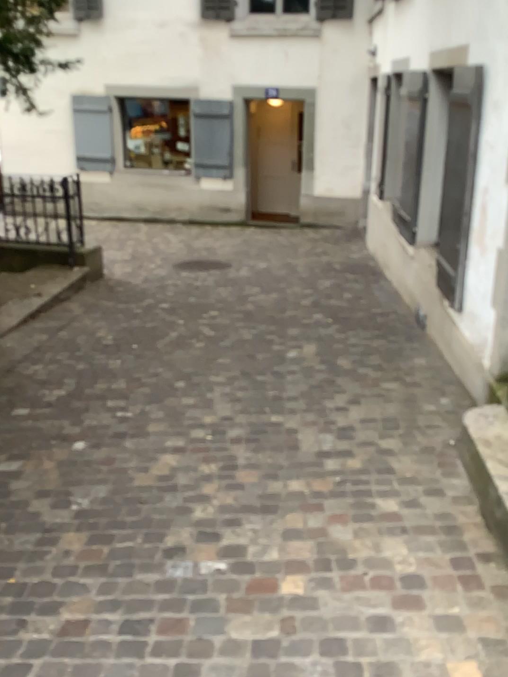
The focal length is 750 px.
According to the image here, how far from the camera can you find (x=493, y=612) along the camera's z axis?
7.84 feet

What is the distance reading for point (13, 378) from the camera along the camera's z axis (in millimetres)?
4908

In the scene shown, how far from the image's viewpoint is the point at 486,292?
3.99 metres

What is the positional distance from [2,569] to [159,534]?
0.57m

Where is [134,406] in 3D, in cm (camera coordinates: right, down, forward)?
(-69, 39, 434)

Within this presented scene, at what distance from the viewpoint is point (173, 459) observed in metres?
3.62

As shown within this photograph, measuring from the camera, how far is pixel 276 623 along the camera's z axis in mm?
2390

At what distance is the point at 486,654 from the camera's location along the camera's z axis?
221 centimetres

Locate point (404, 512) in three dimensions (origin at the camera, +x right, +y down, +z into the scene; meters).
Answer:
(0.60, 0.70, 3.01)

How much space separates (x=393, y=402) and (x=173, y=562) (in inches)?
73.7

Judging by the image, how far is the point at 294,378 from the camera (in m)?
4.70

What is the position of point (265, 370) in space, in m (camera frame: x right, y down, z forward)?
(0.08, 0.21, 4.87)

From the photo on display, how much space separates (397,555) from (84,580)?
3.63 feet

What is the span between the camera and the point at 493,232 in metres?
3.96

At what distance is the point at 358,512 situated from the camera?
303 cm
